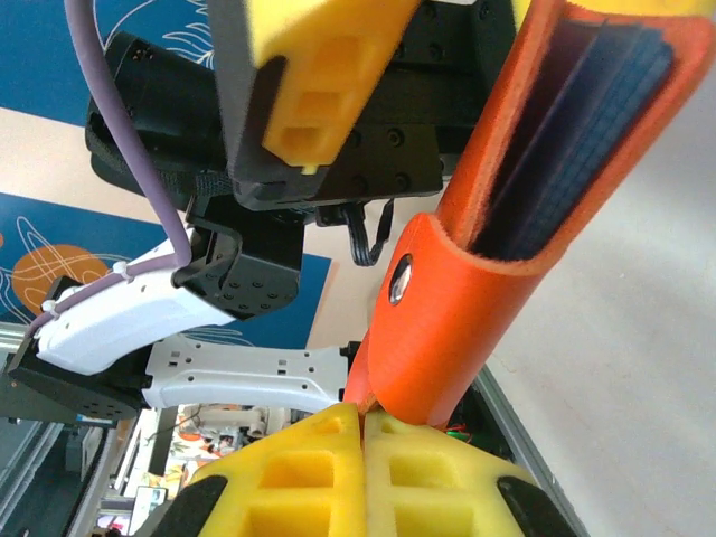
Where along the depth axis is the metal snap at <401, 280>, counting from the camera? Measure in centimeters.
7.3 cm.
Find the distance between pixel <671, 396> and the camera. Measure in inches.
10.8 in.
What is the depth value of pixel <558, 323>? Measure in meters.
0.384 m.
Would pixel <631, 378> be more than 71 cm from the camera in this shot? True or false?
False.
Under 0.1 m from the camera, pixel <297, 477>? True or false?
True.
